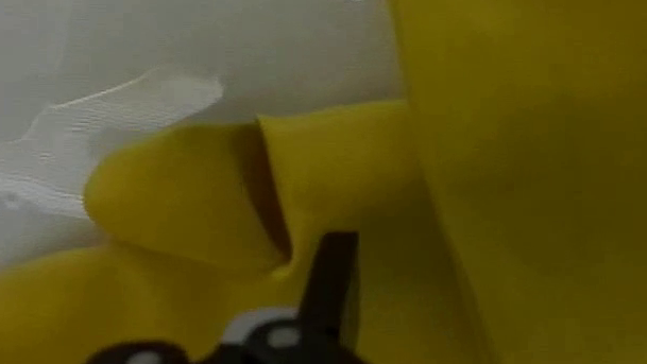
Query: The yellow rubber glove at [635, 90] is less than 8 cm from camera, true? Return JSON.
Result: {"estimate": false}
Query: From where this photo was taken, how far away is the spot at pixel [112, 214] (cm)? Return JSON.
Result: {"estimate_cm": 18.1}
Query: What's the range from the camera to the spot at pixel [435, 267] (cm)? Return JSON.
Result: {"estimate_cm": 16.3}
Query: Which is farther out, the spot at pixel [303, 178] or the spot at pixel [298, 330]? Return JSON.
Result: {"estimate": "spot at pixel [303, 178]"}
Query: Which is nearer to us in this shot, the spot at pixel [450, 35] or the spot at pixel [166, 300]? Return JSON.
Result: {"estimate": "spot at pixel [450, 35]"}
